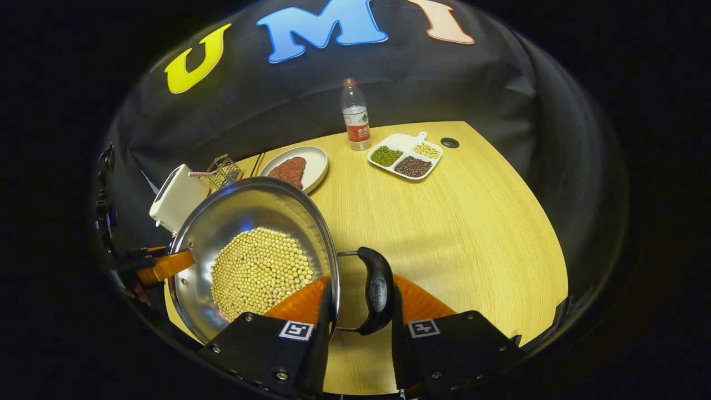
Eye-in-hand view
Prompt: Find a divided bean dish and give the pixel. If it isn't there, say "null".
Response: column 405, row 155

